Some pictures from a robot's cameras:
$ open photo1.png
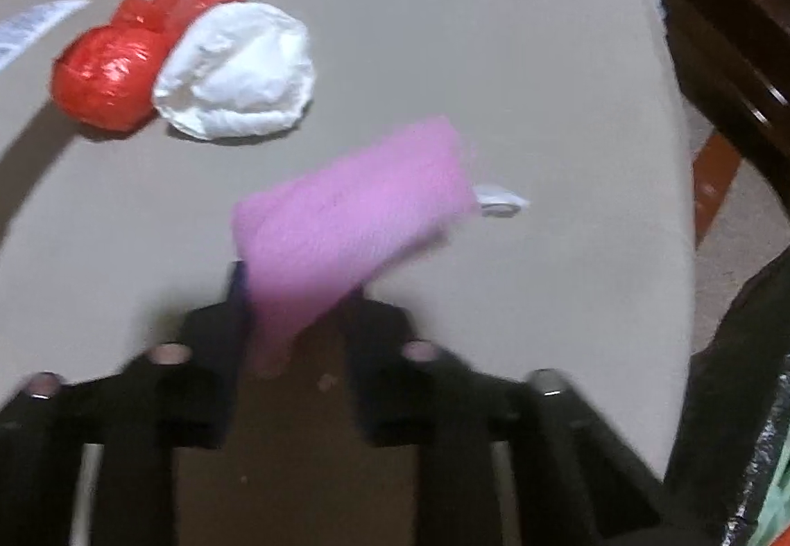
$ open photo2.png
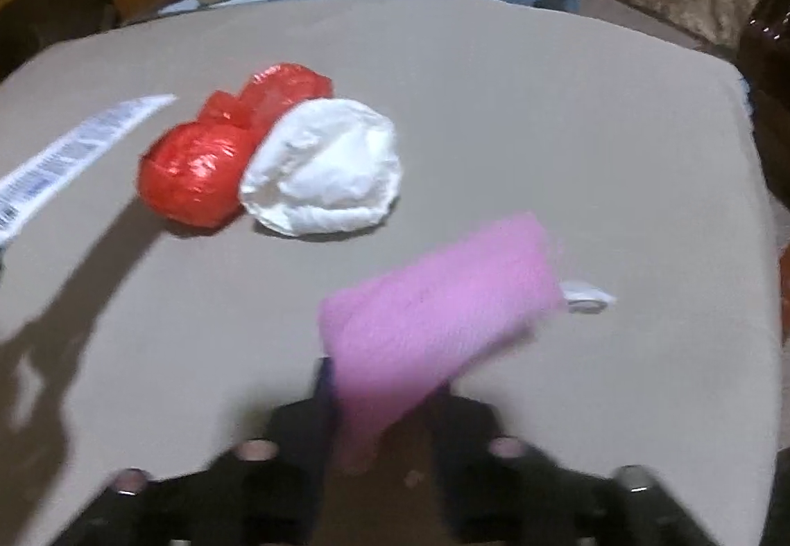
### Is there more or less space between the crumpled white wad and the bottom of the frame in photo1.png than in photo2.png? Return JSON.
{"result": "more"}

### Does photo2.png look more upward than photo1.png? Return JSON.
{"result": "yes"}

